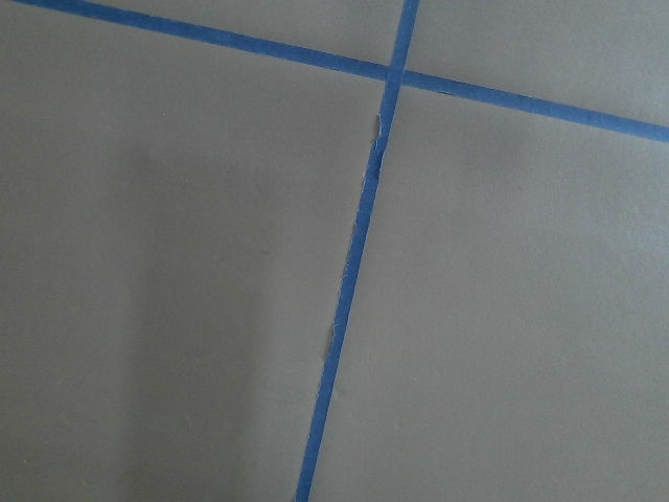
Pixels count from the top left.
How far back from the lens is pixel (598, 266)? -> ~0.346 m
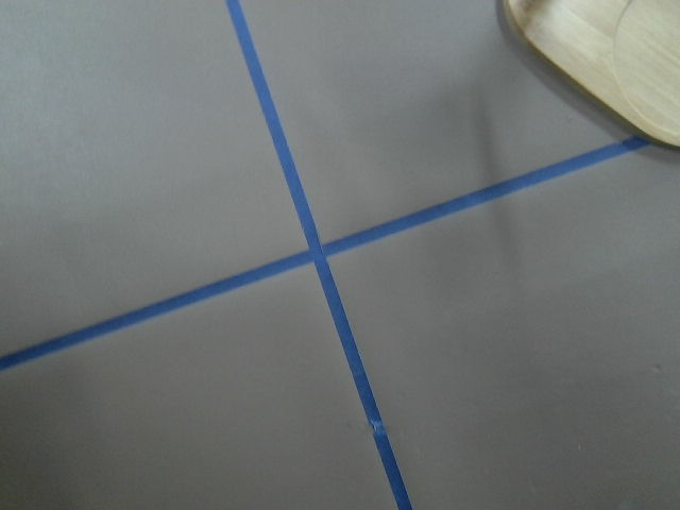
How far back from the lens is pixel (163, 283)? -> ~0.371 m
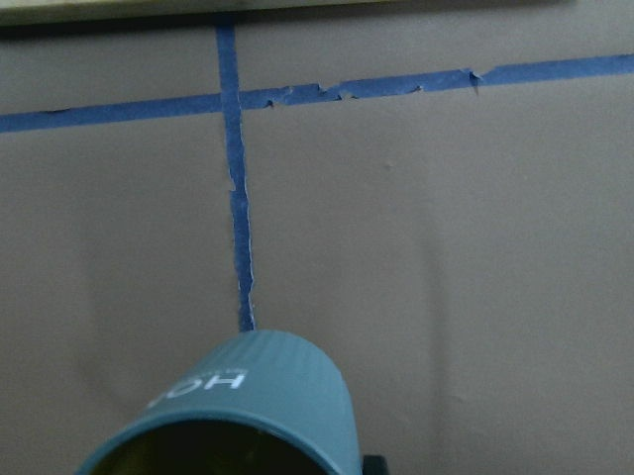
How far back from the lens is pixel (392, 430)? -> ~0.238 m
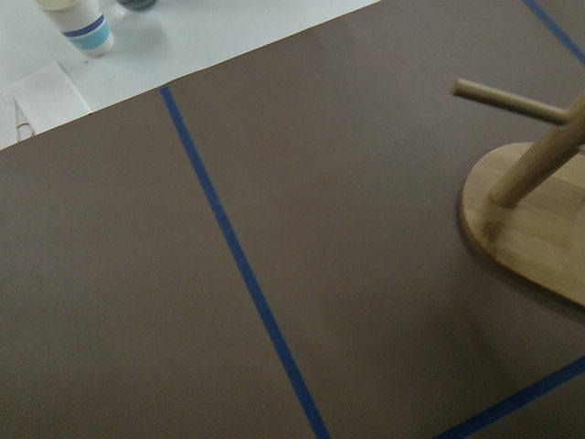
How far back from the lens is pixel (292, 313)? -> ~0.351 m
